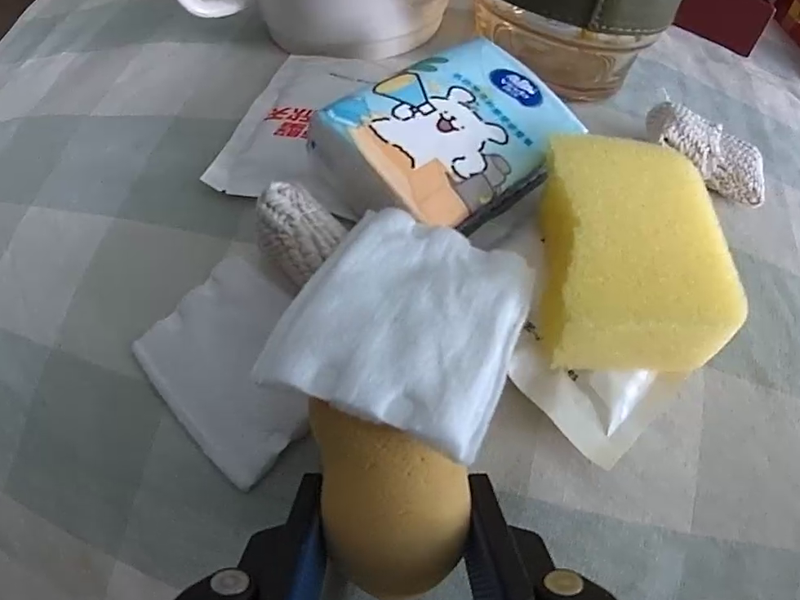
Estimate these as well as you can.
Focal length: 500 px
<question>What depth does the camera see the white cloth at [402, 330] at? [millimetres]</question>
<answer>106 mm or so.</answer>
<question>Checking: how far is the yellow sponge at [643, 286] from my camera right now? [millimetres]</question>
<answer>It's 109 mm away.</answer>
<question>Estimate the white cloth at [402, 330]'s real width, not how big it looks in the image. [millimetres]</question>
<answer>Something like 48 mm.</answer>
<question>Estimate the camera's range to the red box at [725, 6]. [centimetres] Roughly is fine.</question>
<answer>Roughly 18 cm.</answer>
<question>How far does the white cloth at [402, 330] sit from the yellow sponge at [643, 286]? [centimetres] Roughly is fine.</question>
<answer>It's about 6 cm.</answer>
